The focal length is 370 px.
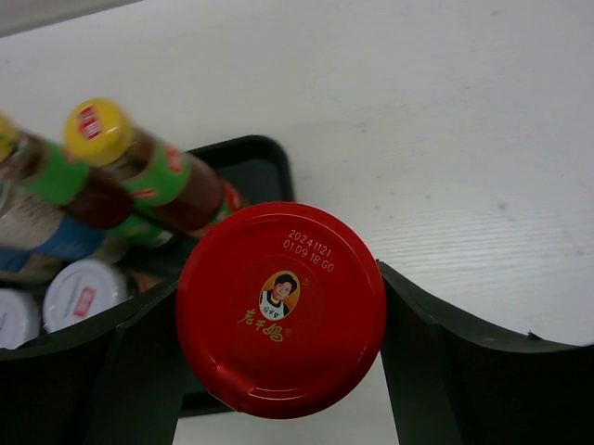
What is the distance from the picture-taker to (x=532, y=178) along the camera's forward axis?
12.33 inches

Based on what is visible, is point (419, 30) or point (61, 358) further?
point (419, 30)

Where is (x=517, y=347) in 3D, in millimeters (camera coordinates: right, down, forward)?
(37, 20, 61)

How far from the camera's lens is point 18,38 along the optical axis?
1.642 ft

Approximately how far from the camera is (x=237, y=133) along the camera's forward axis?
0.386 m

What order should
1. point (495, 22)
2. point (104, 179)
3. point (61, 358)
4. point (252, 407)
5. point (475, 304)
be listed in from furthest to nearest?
1. point (495, 22)
2. point (475, 304)
3. point (104, 179)
4. point (252, 407)
5. point (61, 358)

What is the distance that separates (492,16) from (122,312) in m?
0.431

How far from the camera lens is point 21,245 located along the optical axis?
0.908 ft

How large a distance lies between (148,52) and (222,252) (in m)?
0.432

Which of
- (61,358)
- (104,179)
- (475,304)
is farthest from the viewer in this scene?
(475,304)

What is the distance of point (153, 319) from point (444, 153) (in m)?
0.308

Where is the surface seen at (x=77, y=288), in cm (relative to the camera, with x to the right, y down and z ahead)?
(-16.0, 4.6, 26.2)

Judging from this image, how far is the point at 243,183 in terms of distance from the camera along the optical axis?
14.46 inches

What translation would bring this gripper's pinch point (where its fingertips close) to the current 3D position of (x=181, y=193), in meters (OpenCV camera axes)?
(-0.070, -0.040, 0.083)

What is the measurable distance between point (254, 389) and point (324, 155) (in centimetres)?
28.4

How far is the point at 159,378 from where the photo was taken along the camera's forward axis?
3.98 inches

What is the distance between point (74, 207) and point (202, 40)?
0.278 meters

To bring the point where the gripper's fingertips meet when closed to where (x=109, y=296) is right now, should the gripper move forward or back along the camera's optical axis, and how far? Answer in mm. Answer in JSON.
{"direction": "forward", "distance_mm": 106}

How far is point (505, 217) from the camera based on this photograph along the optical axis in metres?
0.309

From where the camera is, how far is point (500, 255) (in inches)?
11.87

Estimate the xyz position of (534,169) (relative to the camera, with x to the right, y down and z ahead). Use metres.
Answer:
(0.205, -0.049, 0.315)

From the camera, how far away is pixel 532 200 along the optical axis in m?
0.308

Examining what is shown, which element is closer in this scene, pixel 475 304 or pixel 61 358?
pixel 61 358

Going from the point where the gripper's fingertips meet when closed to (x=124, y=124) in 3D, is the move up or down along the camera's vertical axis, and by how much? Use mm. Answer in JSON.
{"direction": "up", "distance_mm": 69}

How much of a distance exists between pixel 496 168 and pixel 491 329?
0.287 m

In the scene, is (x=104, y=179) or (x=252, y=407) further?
(x=104, y=179)

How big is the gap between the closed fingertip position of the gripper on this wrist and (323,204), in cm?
20.2
